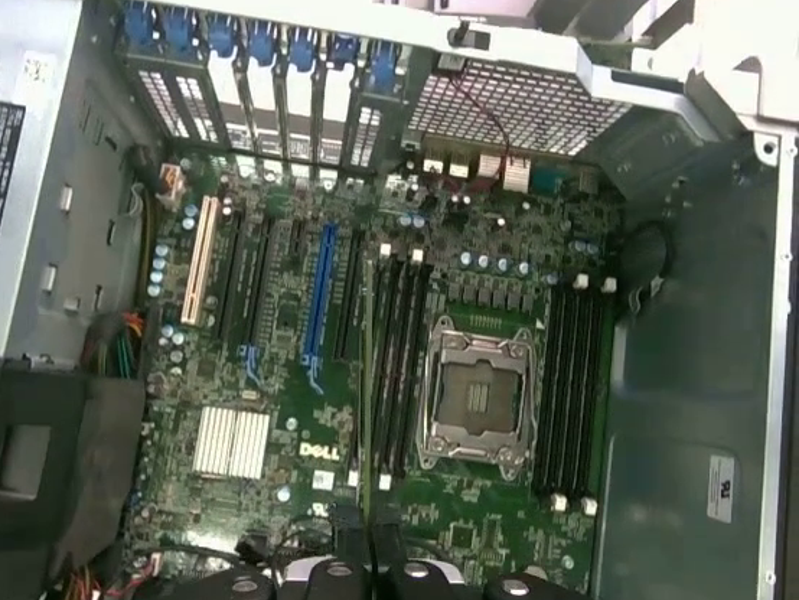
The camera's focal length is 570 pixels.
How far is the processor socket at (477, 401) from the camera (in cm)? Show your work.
True size ≈ 8.4 cm
Endpoints: (470, 460), (486, 336)
Size in the image = sqrt((486 - 470)^2 + (460 - 336)^2) = 125 px
Distance = focal length * true size / size in the image = 570 * 8.4 / 125 = 38.3 cm
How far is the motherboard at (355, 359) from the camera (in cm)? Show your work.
True size ≈ 30.9 cm
Endpoints: (153, 343), (605, 380)
Size in the image = sqrt((605 - 153)^2 + (380 - 343)^2) = 454 px
Distance = focal length * true size / size in the image = 570 * 30.9 / 454 = 38.8 cm
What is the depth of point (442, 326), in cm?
38.9
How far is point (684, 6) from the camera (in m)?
0.321
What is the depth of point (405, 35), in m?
0.252
